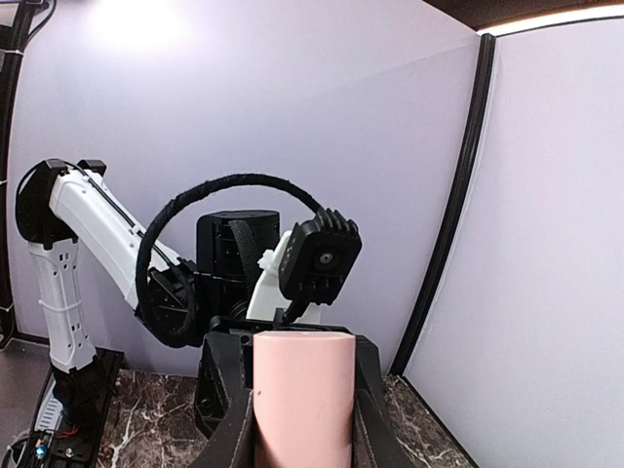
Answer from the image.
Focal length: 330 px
What's the distance to point (x=334, y=243) from the camera position?
About 17.9 cm
Estimate how far point (x=334, y=243) lies from point (x=160, y=395) in the physical scene.
About 58.9 cm
At what distance from the camera does point (x=432, y=17) appear?
About 62.3 cm
How much farther from the camera is point (x=160, y=395) than point (x=538, y=382)?
About 9.8 cm
Let me know the depth of point (x=118, y=88).
About 50.7 cm
what is distance of point (x=394, y=391) to the camera
About 75.5 cm
How far is point (x=381, y=136) from where the picture was taken?
About 67.9 cm
I'm wondering how far point (x=538, y=382) is from point (x=394, y=391).
About 36.9 cm
